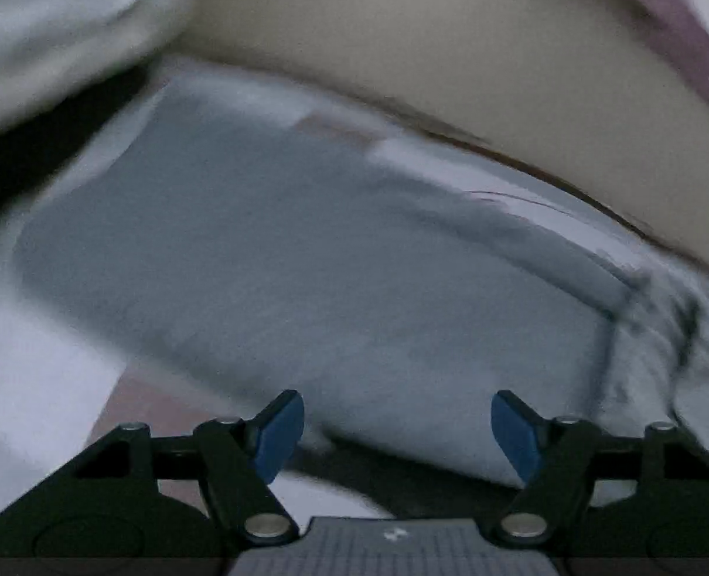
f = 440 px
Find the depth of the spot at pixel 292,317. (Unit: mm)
Roughly 232 mm.

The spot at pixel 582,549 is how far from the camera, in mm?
Roughly 49 mm.

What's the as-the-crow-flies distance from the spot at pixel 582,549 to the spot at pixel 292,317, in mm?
Roughly 195 mm.

